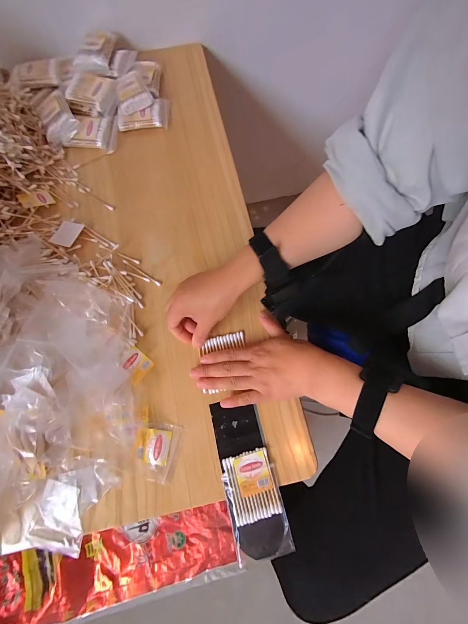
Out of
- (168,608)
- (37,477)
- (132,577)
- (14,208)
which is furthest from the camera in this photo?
(168,608)

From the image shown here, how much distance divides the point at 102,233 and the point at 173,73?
35.3 centimetres

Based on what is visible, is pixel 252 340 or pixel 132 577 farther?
pixel 132 577

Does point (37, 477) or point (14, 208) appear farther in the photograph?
point (14, 208)

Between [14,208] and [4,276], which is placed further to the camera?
[14,208]

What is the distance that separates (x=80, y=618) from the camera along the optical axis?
69.3 centimetres

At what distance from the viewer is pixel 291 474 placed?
324mm

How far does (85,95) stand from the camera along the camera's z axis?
1.494 ft

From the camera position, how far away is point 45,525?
316mm

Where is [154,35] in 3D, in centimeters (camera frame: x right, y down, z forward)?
(-14.6, -51.0, 49.2)

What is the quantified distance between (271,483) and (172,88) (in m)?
0.66

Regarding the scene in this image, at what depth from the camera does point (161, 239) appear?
41.2 centimetres

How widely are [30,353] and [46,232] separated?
19.9 centimetres

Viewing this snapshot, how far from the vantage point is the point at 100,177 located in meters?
0.45

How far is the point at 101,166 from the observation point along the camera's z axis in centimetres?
45.4

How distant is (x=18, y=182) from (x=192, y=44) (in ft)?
1.41

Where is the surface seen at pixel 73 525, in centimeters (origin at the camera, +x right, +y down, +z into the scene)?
(-18.8, 25.0, 30.9)

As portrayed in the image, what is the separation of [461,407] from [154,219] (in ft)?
1.46

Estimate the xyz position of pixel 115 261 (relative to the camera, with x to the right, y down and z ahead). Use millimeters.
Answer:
(-180, -76, 403)

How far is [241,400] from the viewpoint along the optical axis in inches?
13.16

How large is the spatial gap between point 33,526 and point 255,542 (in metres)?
0.27

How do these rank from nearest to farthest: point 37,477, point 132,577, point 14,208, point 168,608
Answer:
point 37,477
point 14,208
point 132,577
point 168,608

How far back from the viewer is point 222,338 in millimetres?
368
